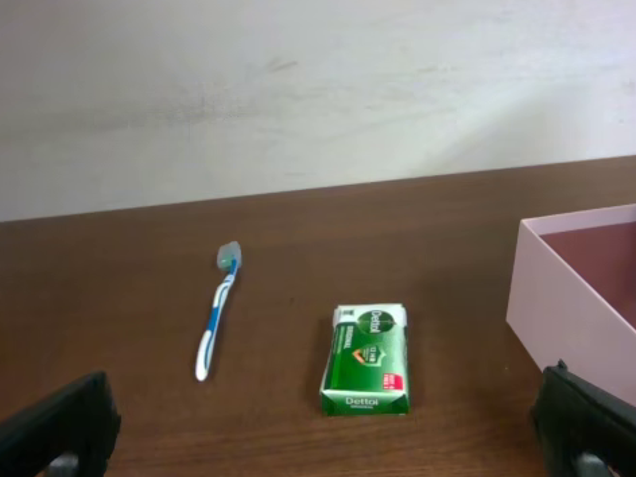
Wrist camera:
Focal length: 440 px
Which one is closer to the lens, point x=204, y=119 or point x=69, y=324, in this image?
point x=69, y=324
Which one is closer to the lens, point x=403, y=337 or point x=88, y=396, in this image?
point x=88, y=396
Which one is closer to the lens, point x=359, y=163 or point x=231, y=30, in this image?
point x=231, y=30
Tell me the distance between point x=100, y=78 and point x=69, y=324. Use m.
0.317 meters
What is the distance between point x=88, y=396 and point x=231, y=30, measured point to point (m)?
0.527 meters
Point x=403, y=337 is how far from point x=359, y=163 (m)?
0.348 meters
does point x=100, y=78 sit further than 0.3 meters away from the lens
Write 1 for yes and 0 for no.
1
